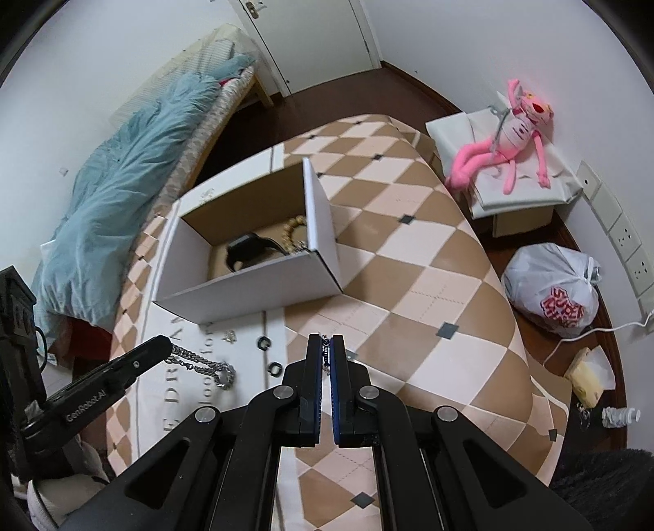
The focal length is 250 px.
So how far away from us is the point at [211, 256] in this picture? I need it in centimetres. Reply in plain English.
Depth: 31 centimeters.
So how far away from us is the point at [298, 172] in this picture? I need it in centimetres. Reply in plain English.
Depth: 24 centimeters.
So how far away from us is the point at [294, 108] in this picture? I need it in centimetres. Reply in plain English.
Depth: 160 centimeters.
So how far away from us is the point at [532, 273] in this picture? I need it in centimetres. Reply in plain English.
Depth: 45 centimeters.
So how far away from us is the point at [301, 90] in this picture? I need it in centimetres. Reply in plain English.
Depth: 180 centimeters.
